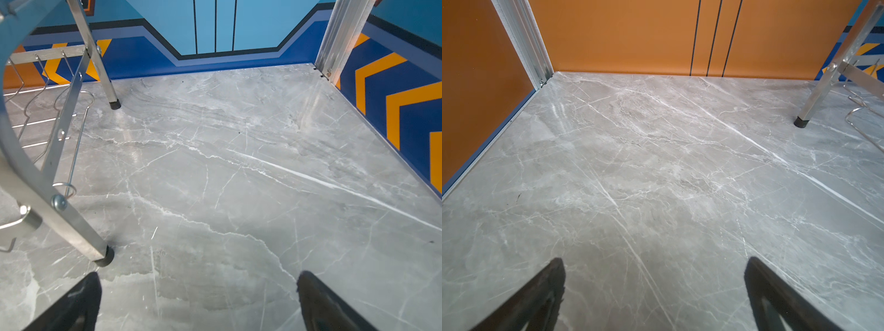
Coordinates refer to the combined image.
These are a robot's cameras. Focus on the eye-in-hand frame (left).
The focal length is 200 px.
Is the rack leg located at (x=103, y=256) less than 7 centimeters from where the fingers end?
No.
